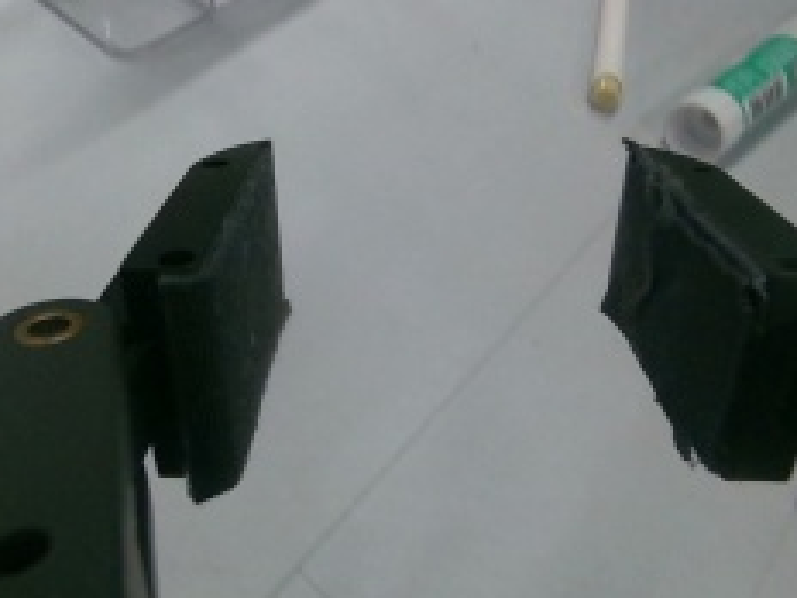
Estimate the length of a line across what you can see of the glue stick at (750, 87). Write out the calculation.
Real size ~ 2.1 cm
Endpoints: (735, 67), (768, 110)
Size in pixels = sqrt((768 - 735)**2 + (110 - 67)**2) = 54 px
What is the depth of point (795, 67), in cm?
29.0
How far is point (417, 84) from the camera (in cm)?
28.5
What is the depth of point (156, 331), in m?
0.083
